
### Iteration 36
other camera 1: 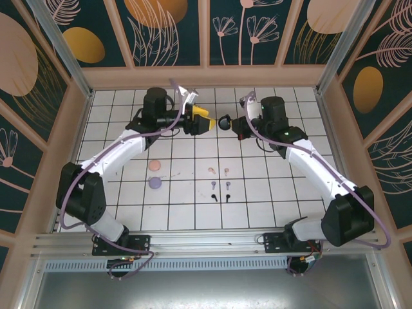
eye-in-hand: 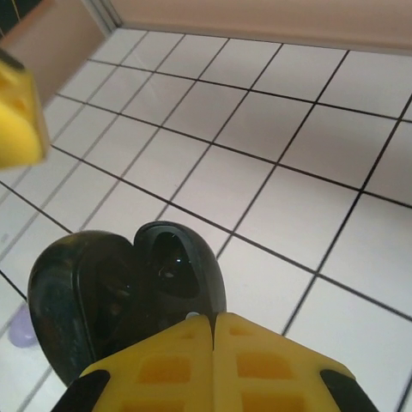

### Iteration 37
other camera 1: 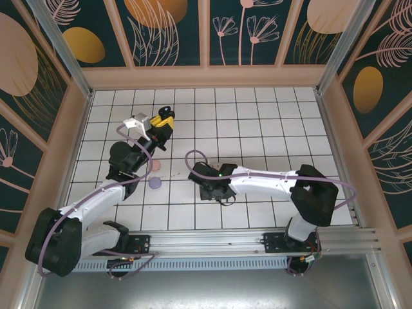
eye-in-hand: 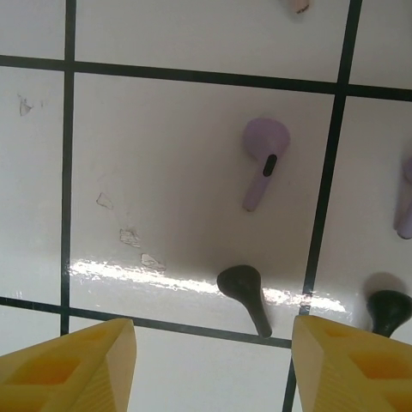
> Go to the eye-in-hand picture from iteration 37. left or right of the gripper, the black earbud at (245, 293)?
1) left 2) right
2
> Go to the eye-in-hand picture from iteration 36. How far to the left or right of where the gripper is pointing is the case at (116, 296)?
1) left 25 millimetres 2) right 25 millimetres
1
